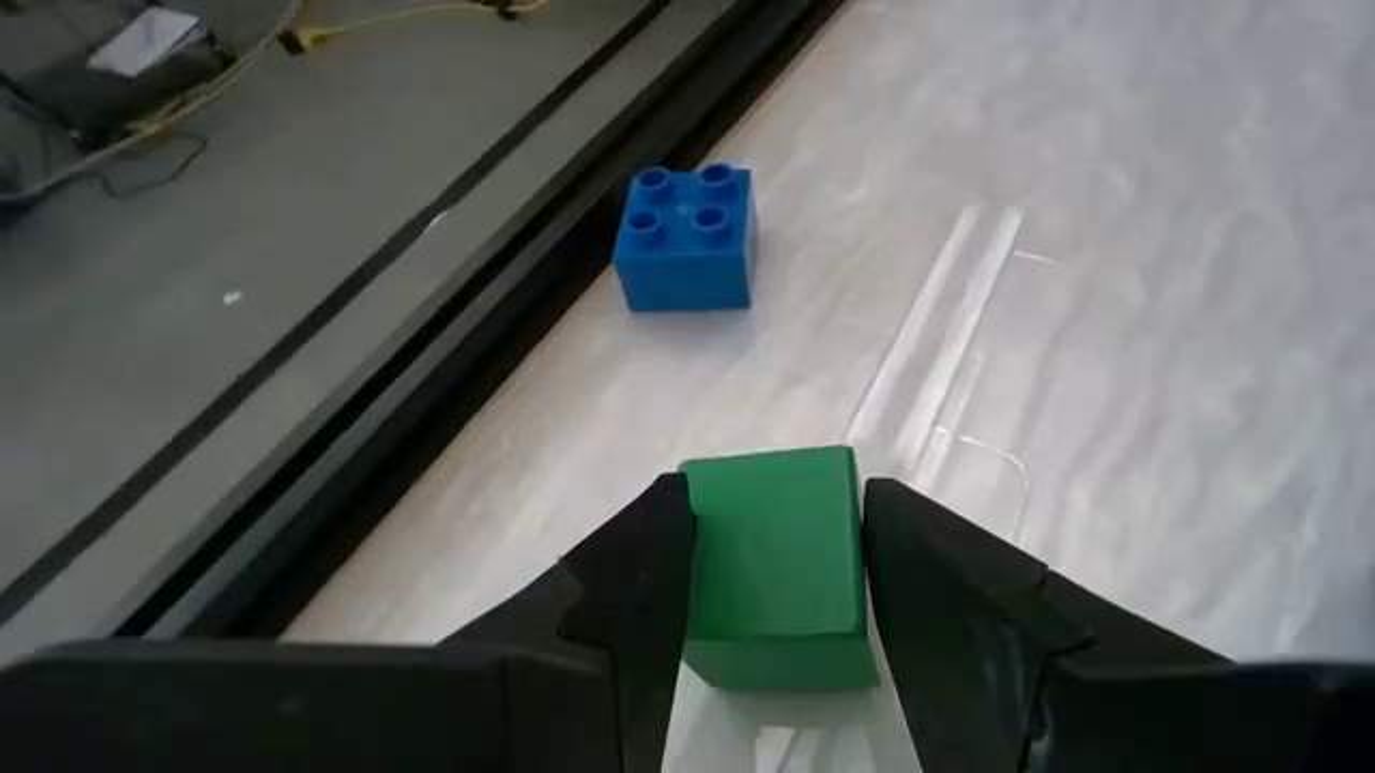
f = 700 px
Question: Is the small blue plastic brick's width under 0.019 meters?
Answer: No

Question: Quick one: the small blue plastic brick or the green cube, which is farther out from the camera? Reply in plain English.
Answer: the small blue plastic brick

